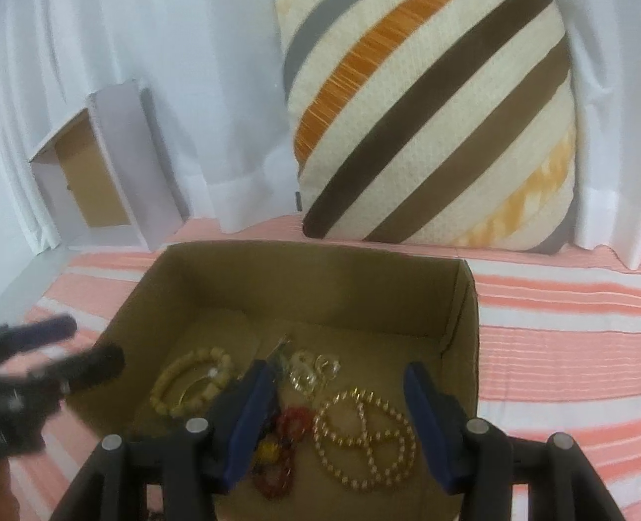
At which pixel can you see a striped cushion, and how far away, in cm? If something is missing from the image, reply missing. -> (431, 116), 29.1 centimetres
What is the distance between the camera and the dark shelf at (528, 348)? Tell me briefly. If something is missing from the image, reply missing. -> missing
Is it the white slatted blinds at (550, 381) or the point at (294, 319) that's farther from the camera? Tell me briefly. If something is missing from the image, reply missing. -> missing
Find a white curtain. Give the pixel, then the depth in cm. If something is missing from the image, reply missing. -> (168, 66), 38.8 centimetres
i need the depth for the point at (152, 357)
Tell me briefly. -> Around 27.1 centimetres.
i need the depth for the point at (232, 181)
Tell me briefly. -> It's about 45.1 centimetres away.
